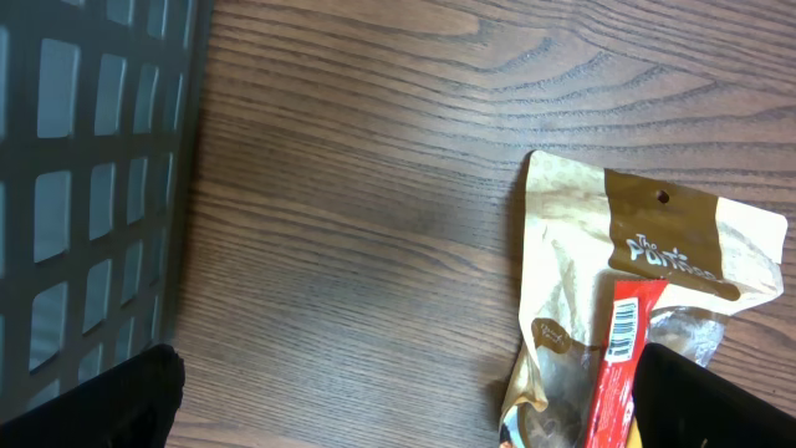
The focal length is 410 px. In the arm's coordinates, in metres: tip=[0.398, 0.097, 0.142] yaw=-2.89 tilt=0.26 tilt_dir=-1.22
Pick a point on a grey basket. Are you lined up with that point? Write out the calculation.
Grey basket: pixel (103, 56)
Going straight down, the gripper lands at: (405, 232)
Gap right in the image ≈ -0.105 m
Gap up in the image ≈ 0.081 m
Image right, in the arm's axes = (cos(yaw), sin(yaw)) = (cos(-2.89), sin(-2.89)) = (-0.969, -0.249)
Image up, in the arm's axes = (-sin(yaw), cos(yaw)) = (0.249, -0.969)
Move = gap right × image right + gap up × image up = -0.105 × (-0.969, -0.249) + 0.081 × (0.249, -0.969) = (0.122, -0.052) m
Target = tip + move = (0.398, 0.097) + (0.122, -0.052) = (0.520, 0.045) m
Length of the move = √(0.122² + (-0.052)²) = 0.133 m
Lined up (within 0.02 m)? 0.133 ≥ 0.02, so no
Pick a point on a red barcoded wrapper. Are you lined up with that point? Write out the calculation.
Red barcoded wrapper: pixel (637, 294)
Going straight down, the gripper lands at: (405, 232)
Gap right in the image ≈ 0.117 m
Gap up in the image ≈ -0.021 m
Image right, in the arm's axes = (cos(yaw), sin(yaw)) = (cos(-2.89), sin(-2.89)) = (-0.969, -0.249)
Image up, in the arm's axes = (-sin(yaw), cos(yaw)) = (0.249, -0.969)
Move = gap right × image right + gap up × image up = 0.117 × (-0.969, -0.249) + (-0.021) × (0.249, -0.969) = (-0.119, -0.009) m
Target = tip + move = (0.398, 0.097) + (-0.119, -0.009) = (0.279, 0.088) m
Length of the move = √((-0.119)² + (-0.009)²) = 0.119 m
Lined up (within 0.02 m)? 0.119 ≥ 0.02, so no
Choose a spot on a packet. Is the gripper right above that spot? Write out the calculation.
Packet: pixel (620, 225)
Going straight down, the gripper lands at: (405, 232)
Gap right in the image ≈ 0.113 m
Gap up in the image ≈ 0.010 m
Image right, in the arm's axes = (cos(yaw), sin(yaw)) = (cos(-2.89), sin(-2.89)) = (-0.969, -0.249)
Image up, in the arm's axes = (-sin(yaw), cos(yaw)) = (0.249, -0.969)
Move = gap right × image right + gap up × image up = 0.113 × (-0.969, -0.249) + 0.010 × (0.249, -0.969) = (-0.107, -0.038) m
Target = tip + move = (0.398, 0.097) + (-0.107, -0.038) = (0.291, 0.059) m
Length of the move = √((-0.107)² + (-0.038)²) = 0.114 m
Lined up (within 0.02 m)? 0.114 ≥ 0.02, so no
